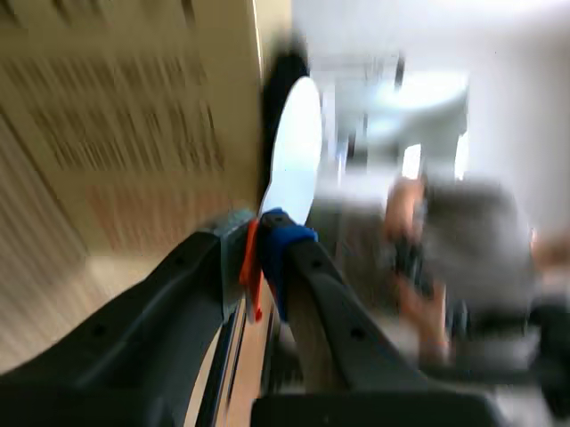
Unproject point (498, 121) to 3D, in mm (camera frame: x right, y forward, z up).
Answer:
(1339, 2217, 579)

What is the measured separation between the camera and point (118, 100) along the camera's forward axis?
0.12 meters

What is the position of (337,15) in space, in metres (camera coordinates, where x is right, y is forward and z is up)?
(0.275, 2.031, 1.153)

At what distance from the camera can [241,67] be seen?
11.0 centimetres

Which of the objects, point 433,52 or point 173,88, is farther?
point 433,52

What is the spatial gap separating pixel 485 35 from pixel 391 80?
62.0cm

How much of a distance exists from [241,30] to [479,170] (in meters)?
2.52

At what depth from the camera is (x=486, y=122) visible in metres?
2.23

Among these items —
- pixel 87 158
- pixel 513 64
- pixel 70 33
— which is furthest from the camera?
pixel 513 64

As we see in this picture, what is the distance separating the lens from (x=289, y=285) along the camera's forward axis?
0.303 ft

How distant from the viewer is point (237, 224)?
104 millimetres

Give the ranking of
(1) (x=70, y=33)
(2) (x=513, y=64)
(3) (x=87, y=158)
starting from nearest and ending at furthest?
(1) (x=70, y=33) < (3) (x=87, y=158) < (2) (x=513, y=64)

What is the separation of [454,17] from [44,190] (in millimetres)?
2458

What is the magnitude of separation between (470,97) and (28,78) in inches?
100.41

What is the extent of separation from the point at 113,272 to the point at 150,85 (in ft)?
0.44

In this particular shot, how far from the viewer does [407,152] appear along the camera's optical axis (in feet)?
7.80

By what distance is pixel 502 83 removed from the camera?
2.19 metres

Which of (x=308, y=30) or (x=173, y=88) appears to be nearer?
(x=173, y=88)

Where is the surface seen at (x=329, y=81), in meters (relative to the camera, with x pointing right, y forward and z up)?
(0.271, 2.374, 0.889)

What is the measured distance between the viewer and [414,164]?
7.873 feet

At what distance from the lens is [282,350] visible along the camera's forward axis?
754mm

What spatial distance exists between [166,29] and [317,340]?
0.10 m
